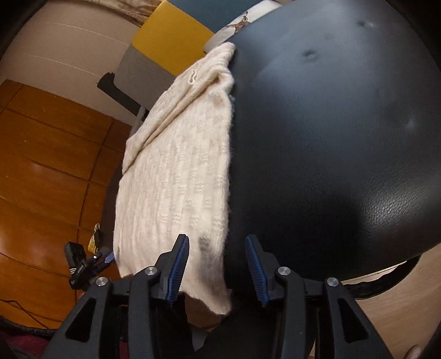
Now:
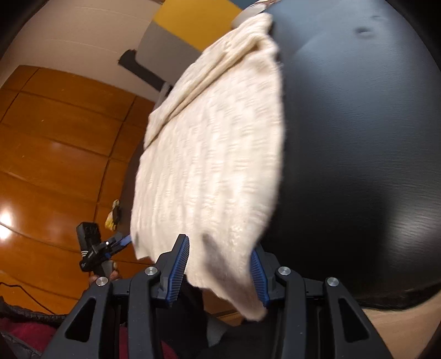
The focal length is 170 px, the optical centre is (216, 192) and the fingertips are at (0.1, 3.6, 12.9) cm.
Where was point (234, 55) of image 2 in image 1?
[198, 88]
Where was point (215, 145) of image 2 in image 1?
[180, 172]
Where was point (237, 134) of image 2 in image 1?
[196, 162]
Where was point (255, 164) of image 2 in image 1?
[209, 186]
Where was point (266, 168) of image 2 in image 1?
[217, 188]
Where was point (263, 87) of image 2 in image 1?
[218, 120]
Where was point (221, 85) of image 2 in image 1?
[186, 116]
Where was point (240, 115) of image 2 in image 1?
[199, 145]
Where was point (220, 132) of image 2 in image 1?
[184, 161]
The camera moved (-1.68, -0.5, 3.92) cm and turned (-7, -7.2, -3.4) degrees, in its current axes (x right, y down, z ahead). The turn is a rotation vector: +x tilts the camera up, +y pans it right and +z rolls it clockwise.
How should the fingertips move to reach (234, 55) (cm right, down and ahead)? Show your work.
Same point in image 1: (198, 88)
Lens distortion: too large to triangulate
Estimated depth: about 19.6 cm
Right of the camera: about 2.8 cm
Down from the camera: about -20.9 cm
Offset = (right, down, depth) - fingertips = (2.8, -20.9, 19.6) - (0.1, 3.6, 12.9) = (2.7, -24.5, 6.7) cm
Between the fingers? no
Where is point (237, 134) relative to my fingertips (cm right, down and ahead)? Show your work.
Same point in image 1: (196, 162)
Lens distortion: too large to triangulate
Estimated depth: about 15.9 cm
Right of the camera: about 2.1 cm
Down from the camera: about -5.6 cm
Offset = (right, down, depth) - fingertips = (2.1, -5.6, 15.9) - (0.1, 3.6, 12.9) = (2.0, -9.2, 3.0) cm
Between the fingers? no
